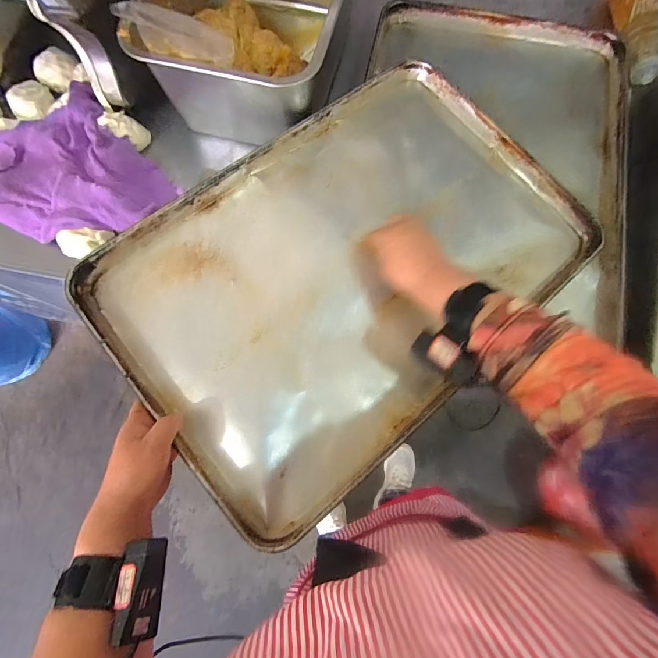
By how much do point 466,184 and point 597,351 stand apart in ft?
1.09

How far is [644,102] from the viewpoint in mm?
581

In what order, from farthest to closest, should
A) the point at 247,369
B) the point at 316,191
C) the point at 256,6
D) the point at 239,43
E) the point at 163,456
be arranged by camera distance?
the point at 256,6 > the point at 239,43 > the point at 316,191 > the point at 247,369 > the point at 163,456

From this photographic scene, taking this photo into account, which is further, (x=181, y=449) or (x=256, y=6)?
(x=256, y=6)

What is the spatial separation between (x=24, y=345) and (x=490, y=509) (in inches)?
67.09

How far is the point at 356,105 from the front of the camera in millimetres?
531

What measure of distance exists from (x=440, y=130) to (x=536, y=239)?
227mm

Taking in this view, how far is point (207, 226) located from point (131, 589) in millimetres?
394

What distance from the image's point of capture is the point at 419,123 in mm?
553

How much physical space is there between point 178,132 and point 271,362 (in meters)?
0.44

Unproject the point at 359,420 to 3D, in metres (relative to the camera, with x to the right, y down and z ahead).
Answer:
(0.037, 0.110, 0.430)

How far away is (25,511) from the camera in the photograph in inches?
48.49

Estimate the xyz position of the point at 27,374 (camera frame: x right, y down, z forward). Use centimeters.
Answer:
(-108.7, 16.7, 135.9)

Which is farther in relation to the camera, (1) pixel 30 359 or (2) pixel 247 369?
(1) pixel 30 359

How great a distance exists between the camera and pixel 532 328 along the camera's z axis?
0.30 meters

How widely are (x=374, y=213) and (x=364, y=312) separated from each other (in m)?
0.14

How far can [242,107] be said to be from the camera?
1.786ft

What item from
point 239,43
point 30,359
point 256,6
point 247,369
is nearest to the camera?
point 247,369

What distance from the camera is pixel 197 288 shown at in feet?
1.51

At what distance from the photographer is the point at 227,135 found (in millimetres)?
585

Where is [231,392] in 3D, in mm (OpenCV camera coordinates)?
(-114, 76, 433)

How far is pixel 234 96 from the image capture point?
1.750 feet
